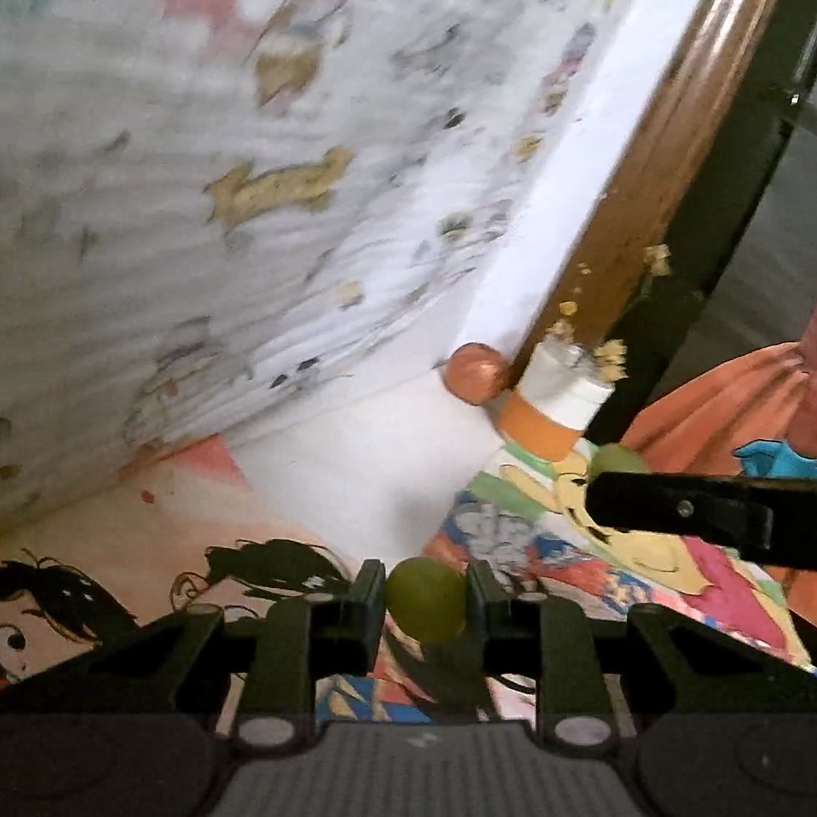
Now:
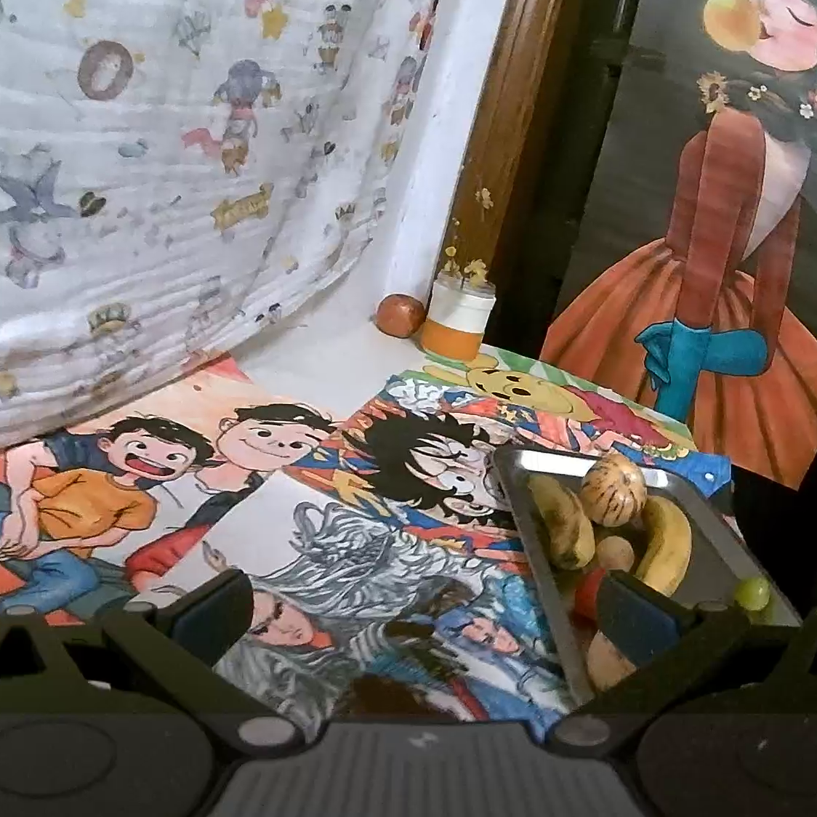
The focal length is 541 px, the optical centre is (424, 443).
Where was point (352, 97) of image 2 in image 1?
[507, 50]
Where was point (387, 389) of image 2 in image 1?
[455, 517]
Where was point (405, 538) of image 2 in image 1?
out of view
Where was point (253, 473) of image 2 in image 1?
hidden
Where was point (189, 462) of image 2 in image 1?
hidden
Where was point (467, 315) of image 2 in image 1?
[574, 405]
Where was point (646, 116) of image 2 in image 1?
[810, 192]
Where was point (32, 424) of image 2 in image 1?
out of view
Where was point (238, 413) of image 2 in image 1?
[211, 563]
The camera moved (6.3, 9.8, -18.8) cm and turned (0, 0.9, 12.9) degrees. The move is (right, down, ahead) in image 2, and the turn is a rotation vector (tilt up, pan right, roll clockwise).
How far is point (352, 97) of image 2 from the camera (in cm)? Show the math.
Same point in image 1: (507, 50)
Lens distortion: too large to triangulate
Depth by eye ≈ 45.6 cm
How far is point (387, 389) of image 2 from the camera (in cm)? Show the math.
Same point in image 1: (455, 517)
Lens distortion: small
Corrected for the turn = (455, 517) rotated by (0, -0.9, -12.9) degrees = (462, 509)
Disparity in y = 509 - 389 = 120 px
Pixels from centre = 509 - 443 = 66 px
Depth = (focal length × move down - pixels from centre × move ahead) / disparity = (541 × 9.8 - 66 × (-18.8)) / 120 = (5301.8 - (-1240.8)) / 120 = 6542.6 / 120 = 54.5 cm
